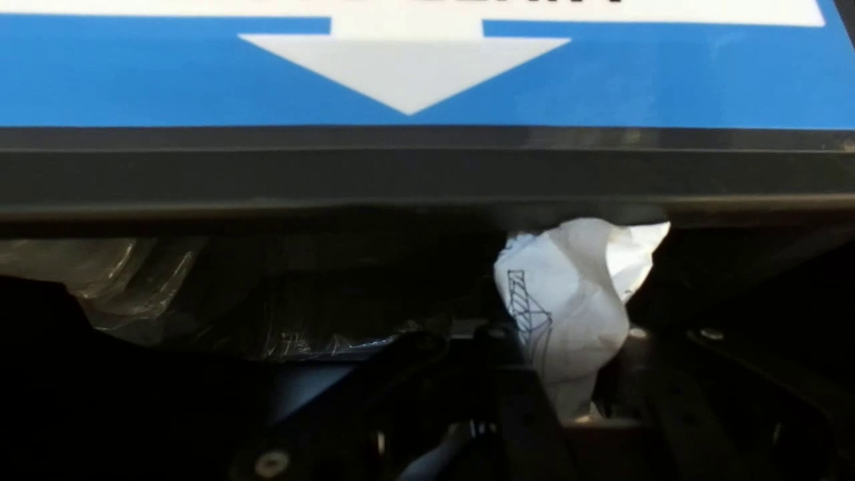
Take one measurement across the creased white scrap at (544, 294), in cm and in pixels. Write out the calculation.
Actual size ≈ 3.8 cm
Endpoints: (493, 275), (629, 327)
Size in pixels = √((629 - 493)² + (327 - 275)²) = 146 px
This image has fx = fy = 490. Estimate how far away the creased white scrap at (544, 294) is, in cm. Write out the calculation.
Distance = focal length × actual size / size in pixels = 490 × 3.8 / 146 = 12.8 cm
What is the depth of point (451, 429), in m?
0.126
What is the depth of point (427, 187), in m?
0.128
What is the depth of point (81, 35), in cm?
13.8
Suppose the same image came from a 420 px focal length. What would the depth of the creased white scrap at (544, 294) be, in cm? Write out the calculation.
Distance = focal length × actual size / size in pixels = 420 × 3.8 / 146 = 10.9 cm
